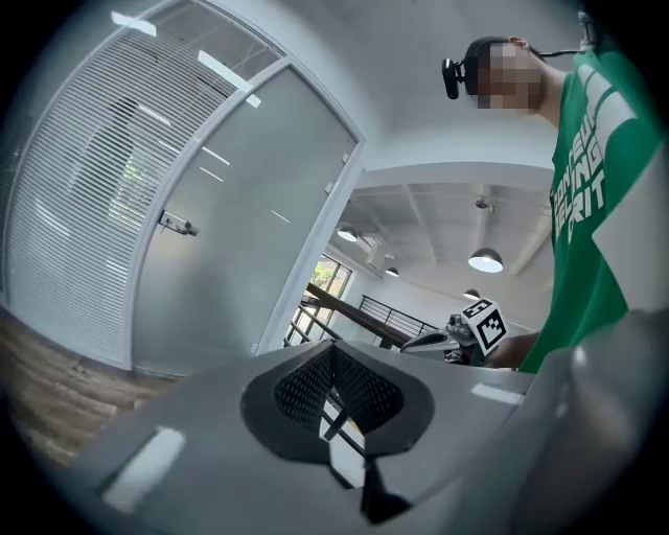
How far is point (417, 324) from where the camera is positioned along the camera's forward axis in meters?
4.972

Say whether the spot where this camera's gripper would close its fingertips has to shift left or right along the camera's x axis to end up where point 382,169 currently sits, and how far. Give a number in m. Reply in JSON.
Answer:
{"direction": "right", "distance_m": 0.387}

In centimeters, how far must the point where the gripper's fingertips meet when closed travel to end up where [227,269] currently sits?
95.1

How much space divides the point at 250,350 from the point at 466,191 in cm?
361.1

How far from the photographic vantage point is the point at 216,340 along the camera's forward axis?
0.839m

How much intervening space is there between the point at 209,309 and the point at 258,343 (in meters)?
0.448

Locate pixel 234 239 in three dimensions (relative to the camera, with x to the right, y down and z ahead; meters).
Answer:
(-0.575, -0.140, 0.807)

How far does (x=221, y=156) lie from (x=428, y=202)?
10.817ft

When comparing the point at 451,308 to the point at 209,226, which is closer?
the point at 209,226

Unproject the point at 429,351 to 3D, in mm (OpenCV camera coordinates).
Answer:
(171, 160, 242)

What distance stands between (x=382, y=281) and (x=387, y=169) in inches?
216.00

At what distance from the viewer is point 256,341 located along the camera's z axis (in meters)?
1.030

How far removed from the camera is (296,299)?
43.28 inches

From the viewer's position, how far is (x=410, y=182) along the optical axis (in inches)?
47.10

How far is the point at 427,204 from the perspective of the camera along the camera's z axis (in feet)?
9.212

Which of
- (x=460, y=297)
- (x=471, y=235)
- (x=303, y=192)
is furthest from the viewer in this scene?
(x=460, y=297)

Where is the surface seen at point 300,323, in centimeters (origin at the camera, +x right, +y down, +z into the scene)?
(-129.5, 219.6, 557.0)

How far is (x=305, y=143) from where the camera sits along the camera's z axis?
0.903 m

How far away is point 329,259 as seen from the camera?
5424 mm

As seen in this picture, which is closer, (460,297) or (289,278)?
(289,278)

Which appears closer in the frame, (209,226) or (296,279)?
(209,226)

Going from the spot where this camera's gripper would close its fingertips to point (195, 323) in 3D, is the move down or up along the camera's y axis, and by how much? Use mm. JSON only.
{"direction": "down", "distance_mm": 304}

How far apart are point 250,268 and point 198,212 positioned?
43.2 cm

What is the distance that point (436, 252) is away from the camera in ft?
14.145

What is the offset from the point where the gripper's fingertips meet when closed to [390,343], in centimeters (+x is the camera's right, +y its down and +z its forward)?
(28.6, 37.0, 65.9)

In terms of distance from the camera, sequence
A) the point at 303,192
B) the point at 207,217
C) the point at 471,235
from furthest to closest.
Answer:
1. the point at 471,235
2. the point at 303,192
3. the point at 207,217

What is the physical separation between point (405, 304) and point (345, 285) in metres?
2.360
